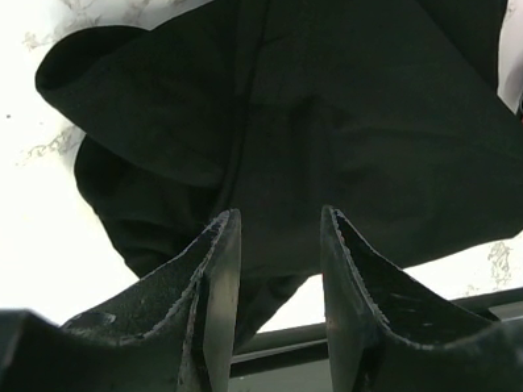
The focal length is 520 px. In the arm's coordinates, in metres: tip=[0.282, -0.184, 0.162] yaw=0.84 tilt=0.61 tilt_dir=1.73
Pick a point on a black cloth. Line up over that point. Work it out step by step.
Black cloth: pixel (333, 83)
Spot straight below the gripper: (183, 106)
Error right in the image ≈ 0.068 m
Error up in the image ≈ 0.010 m
Image right, in the arm's axes = (cos(yaw), sin(yaw)) = (cos(0.84), sin(0.84)) = (0.667, 0.745)
Image up, in the arm's axes = (-sin(yaw), cos(yaw)) = (-0.745, 0.667)
Move = error right × image right + error up × image up = 0.068 × (0.667, 0.745) + 0.010 × (-0.745, 0.667) = (0.038, 0.057) m
New position = tip + move = (0.282, -0.184) + (0.038, 0.057) = (0.320, -0.127) m
Distance to move = √(0.038² + 0.057²) = 0.069 m
Already lined up (within 0.02 m)? 0.069 ≥ 0.02, so no
